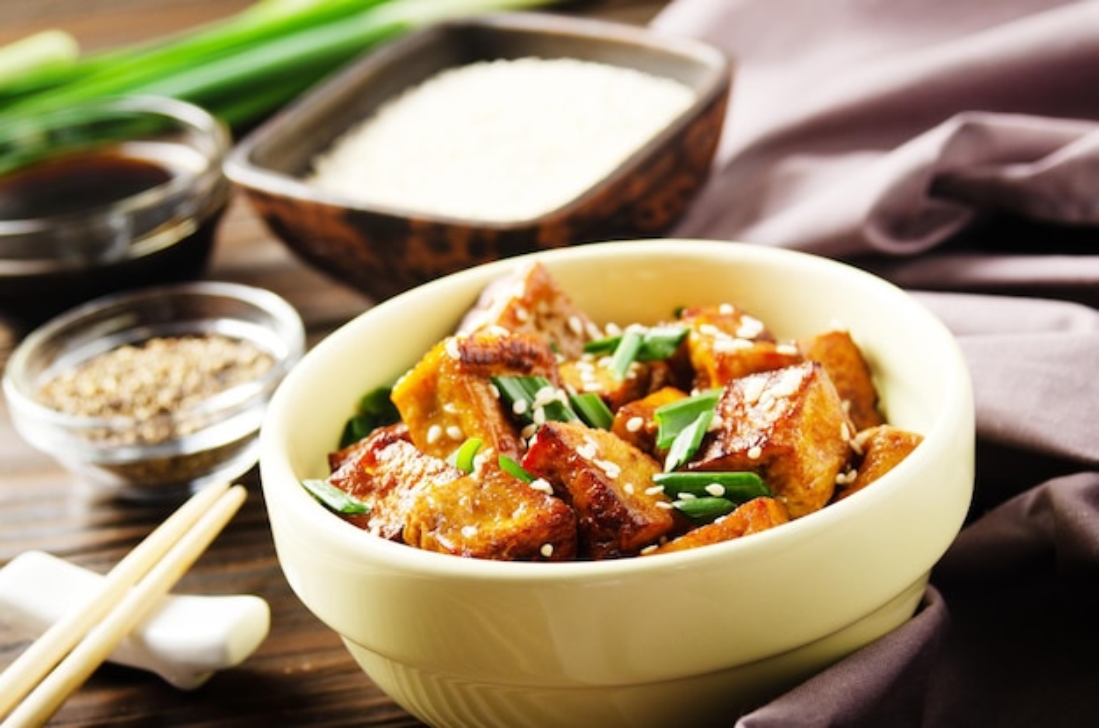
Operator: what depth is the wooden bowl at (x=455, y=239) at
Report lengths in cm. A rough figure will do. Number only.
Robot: 58
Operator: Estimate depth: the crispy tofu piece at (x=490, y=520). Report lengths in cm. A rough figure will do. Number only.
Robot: 41
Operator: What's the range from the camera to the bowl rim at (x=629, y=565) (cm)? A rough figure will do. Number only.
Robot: 39
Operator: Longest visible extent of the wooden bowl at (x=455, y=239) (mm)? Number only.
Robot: 139
